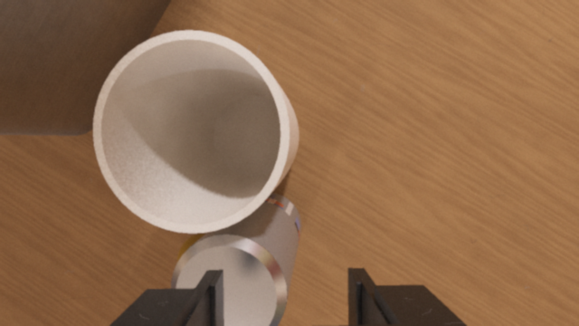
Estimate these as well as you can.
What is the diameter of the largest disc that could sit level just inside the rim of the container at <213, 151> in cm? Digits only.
7.4

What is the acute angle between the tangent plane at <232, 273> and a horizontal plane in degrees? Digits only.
0

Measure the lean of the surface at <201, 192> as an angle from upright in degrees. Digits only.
1

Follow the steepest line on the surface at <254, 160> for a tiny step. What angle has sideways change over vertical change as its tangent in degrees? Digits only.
90

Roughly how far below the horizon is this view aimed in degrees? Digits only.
84

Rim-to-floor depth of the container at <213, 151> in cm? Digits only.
13.8

